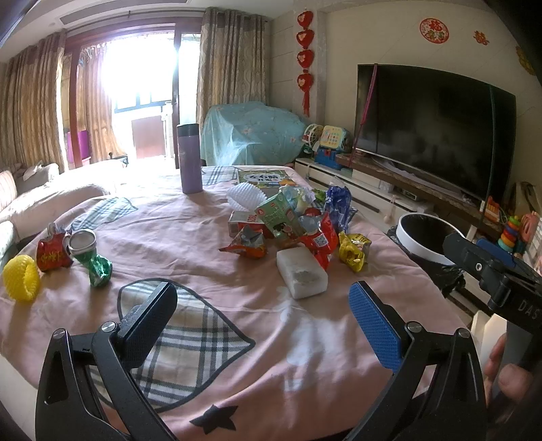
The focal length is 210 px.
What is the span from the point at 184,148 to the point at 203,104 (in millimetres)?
2034

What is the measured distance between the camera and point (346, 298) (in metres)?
0.251

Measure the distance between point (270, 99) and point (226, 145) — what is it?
1214 mm

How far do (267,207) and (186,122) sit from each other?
8.002ft

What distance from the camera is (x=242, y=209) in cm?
43.2

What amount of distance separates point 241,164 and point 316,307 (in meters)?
1.620

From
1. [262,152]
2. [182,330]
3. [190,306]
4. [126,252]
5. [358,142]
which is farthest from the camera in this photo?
[262,152]

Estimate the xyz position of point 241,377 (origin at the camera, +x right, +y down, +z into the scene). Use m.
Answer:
(-0.018, 0.147, 0.161)

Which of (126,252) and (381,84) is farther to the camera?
(381,84)

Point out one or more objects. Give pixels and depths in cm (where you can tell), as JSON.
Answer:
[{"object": "television", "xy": [434, 129]}, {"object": "red packet", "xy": [51, 252]}, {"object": "black liner", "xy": [427, 239], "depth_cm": 43.6}, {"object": "yellow wrapper", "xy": [354, 249], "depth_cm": 29.0}, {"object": "book", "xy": [263, 178], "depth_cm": 61.2}, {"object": "crushed green can", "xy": [91, 261], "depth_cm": 22.3}]

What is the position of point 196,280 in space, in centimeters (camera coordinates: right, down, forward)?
(-9.2, 8.2, 28.5)

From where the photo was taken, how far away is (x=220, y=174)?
0.706 metres

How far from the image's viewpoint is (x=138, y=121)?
2870 millimetres

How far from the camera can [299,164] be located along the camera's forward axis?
5.891 feet

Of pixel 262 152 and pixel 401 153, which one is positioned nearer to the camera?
pixel 401 153

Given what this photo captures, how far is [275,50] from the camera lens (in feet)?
6.815

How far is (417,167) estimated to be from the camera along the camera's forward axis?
3.471 feet

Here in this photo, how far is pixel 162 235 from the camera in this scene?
0.376m
